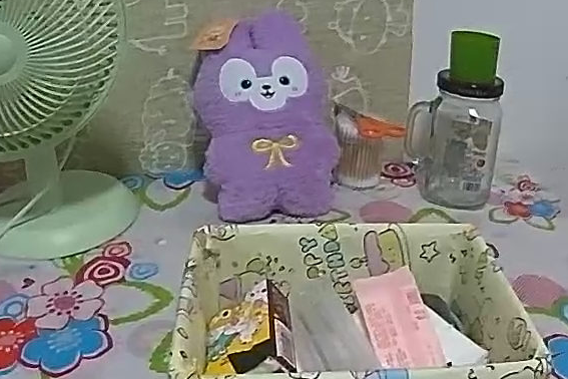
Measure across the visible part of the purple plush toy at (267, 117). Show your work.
Actual size ≈ 13.1 cm
Opposite edges: (202, 129), (327, 107)
Apparent size = √((327 - 202)² + (129 - 107)²) = 127 px
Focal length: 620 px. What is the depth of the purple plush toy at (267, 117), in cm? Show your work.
Depth = focal length · actual size / apparent size = 620 · 13.1 / 127 = 64.0 cm
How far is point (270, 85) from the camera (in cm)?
60.3
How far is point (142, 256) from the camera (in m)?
0.572
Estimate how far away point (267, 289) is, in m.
0.367
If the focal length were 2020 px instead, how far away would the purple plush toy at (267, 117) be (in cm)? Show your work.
Depth = focal length · actual size / apparent size = 2020 · 13.1 / 127 = 208.4 cm
